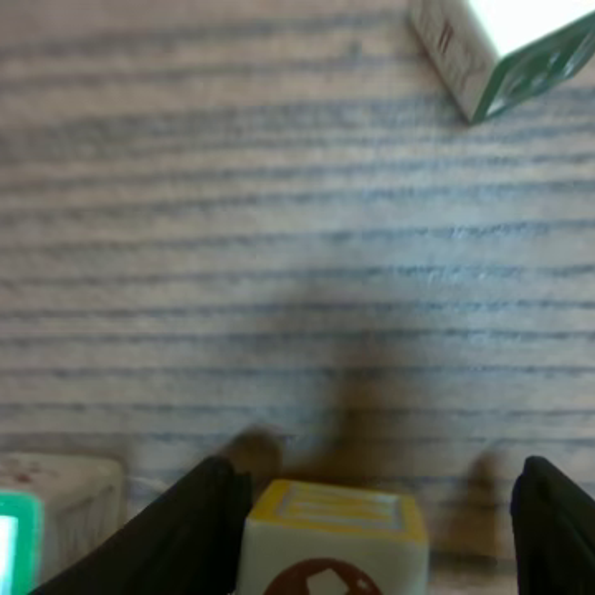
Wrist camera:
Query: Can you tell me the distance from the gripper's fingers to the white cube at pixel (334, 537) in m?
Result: 0.019
